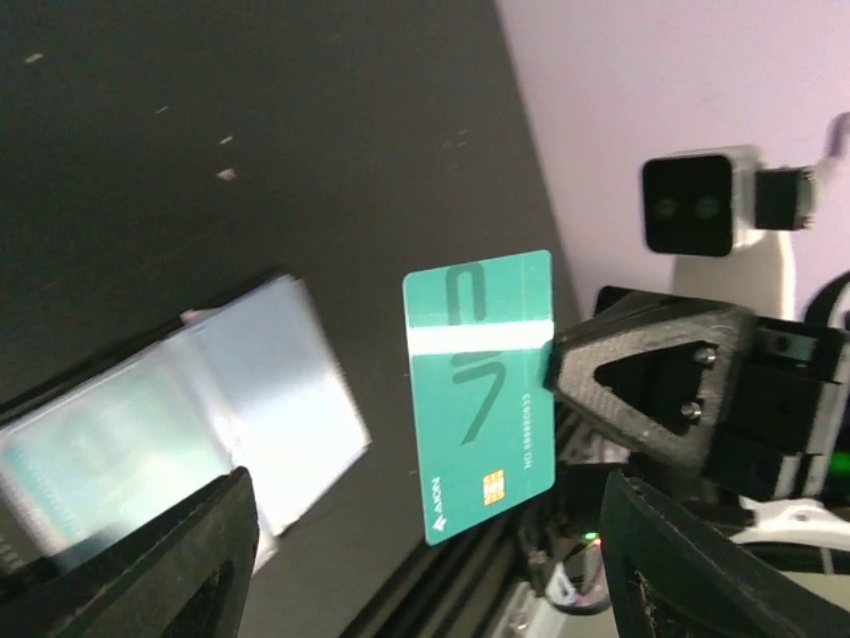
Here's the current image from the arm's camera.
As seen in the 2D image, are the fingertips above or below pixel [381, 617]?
above
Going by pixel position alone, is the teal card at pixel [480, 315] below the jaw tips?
no
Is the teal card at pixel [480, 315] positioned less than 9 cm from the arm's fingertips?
yes
